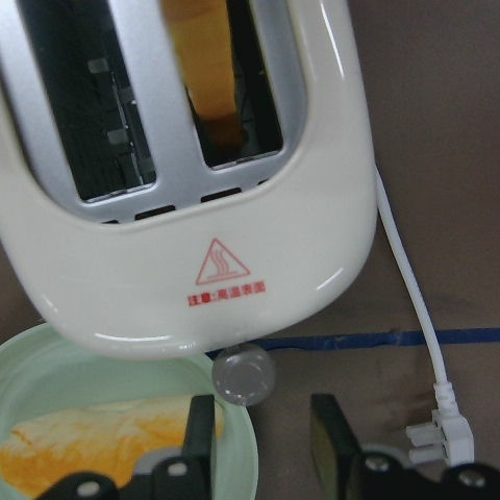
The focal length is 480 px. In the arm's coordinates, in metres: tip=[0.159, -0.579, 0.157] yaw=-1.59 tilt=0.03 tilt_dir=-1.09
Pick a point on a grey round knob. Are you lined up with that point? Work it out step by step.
Grey round knob: at (243, 376)
Spot straight below the gripper: (257, 400)
Offset right in the picture ~ -0.005 m
Offset up in the picture ~ 0.010 m
Picture right, in the arm's axes = (cos(yaw), sin(yaw)) = (cos(-1.59), sin(-1.59)) = (-0.019, -1.000)
Picture up, in the arm's axes = (-sin(yaw), cos(yaw)) = (1.000, -0.019)
Move = offset right * picture right + offset up * picture up = -0.005 * (-0.019, -1.000) + 0.010 * (1.000, -0.019) = (0.010, 0.005) m
Target = tip + move = (0.159, -0.579) + (0.010, 0.005) = (0.169, -0.574) m
Length of the move = sqrt(0.010**2 + 0.005**2) = 0.011 m
Lined up (within 0.02 m)? 0.011 < 0.02, so yes
